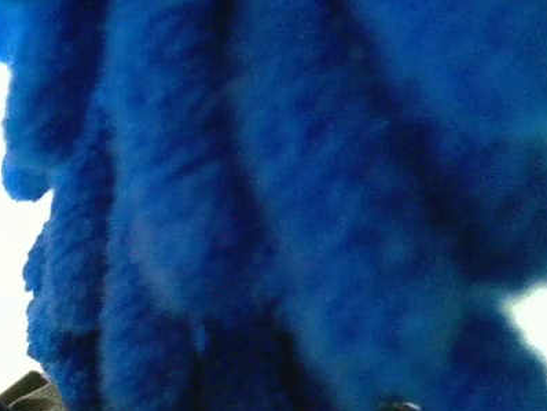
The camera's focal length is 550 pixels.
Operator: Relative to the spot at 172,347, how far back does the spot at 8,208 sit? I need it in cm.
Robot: 18.1
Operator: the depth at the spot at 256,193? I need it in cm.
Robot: 6.5
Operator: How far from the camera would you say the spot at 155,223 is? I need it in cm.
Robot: 6.6
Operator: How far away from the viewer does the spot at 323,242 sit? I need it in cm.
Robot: 6.2
